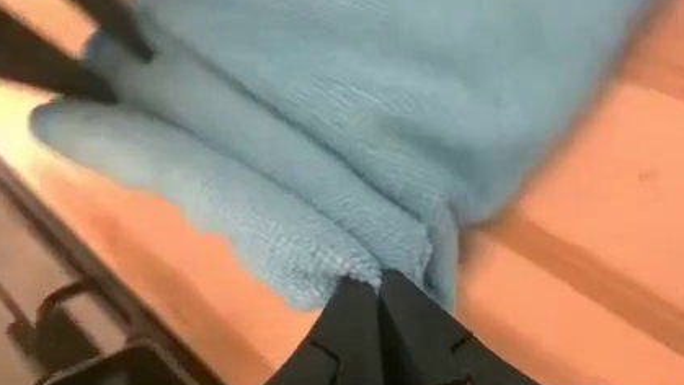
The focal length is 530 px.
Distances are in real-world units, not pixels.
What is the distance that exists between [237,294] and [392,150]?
8.0 centimetres

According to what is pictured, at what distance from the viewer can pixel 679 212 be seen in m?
0.11

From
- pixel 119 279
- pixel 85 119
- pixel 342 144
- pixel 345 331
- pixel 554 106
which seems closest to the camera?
pixel 345 331

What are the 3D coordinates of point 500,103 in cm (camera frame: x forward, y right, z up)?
(12.3, 3.6, 2.0)

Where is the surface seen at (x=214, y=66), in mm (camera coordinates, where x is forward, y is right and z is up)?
(166, -40, 40)

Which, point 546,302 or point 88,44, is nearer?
point 546,302

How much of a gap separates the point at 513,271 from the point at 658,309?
0.095 ft

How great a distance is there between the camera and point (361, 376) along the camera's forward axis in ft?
0.21

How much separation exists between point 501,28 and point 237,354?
0.435 ft

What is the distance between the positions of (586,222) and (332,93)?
6.9cm

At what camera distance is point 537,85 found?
0.12 meters

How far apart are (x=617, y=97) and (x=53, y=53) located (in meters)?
0.16

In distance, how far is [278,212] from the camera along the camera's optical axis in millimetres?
131

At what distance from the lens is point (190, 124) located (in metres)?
0.17

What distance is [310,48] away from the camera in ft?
0.49

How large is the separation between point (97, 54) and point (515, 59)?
14.3 centimetres

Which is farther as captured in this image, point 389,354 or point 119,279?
point 119,279

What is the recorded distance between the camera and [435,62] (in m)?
0.13

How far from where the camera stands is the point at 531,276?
122 mm

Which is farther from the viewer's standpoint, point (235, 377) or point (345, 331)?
point (235, 377)

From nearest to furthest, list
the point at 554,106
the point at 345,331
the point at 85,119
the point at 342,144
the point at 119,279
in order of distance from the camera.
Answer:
the point at 345,331 < the point at 554,106 < the point at 342,144 < the point at 85,119 < the point at 119,279

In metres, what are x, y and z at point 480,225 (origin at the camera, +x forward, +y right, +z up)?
(0.129, 0.033, -0.008)

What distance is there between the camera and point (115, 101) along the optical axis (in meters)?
0.18
